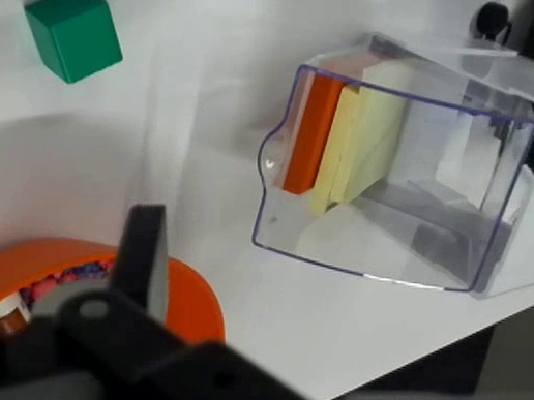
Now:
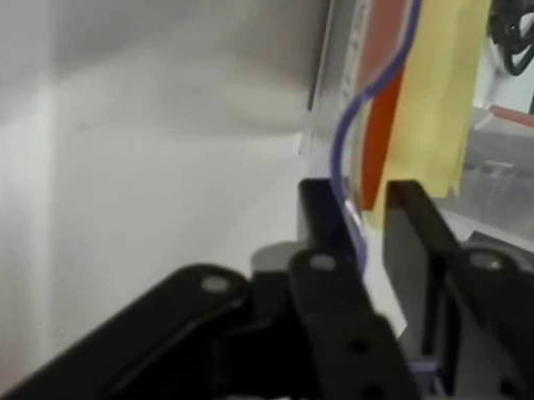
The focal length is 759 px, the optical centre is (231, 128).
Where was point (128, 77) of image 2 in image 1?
[229, 113]
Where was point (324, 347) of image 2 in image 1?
on the gripper
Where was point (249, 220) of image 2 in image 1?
hidden
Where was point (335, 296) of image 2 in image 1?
on the gripper
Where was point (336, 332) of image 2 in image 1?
on the gripper
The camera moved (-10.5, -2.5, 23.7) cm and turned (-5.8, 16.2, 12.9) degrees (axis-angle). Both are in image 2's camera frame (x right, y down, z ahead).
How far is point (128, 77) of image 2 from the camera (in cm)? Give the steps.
Same point in image 1: (229, 113)
Lens distortion: small
Corrected for the turn = (229, 113) rotated by (5.8, -16.2, -12.9) degrees = (-3, 59)
Disparity in x = -3 - 128 = -131 px
Pixels from centre = -3 - 231 = -234 px
Depth = (focal length * move right - pixels from centre * move ahead) / disparity = (759 * (-10.5) - (-234) * 23.7) / (-131) = (-7969.5 - (-5545.8)) / (-131) = -2423.7 / (-131) = 18.5 cm
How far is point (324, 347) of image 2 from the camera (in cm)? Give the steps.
Same point in image 1: it moves with the camera, so can't triangulate
Depth by eye ≈ 9.7 cm
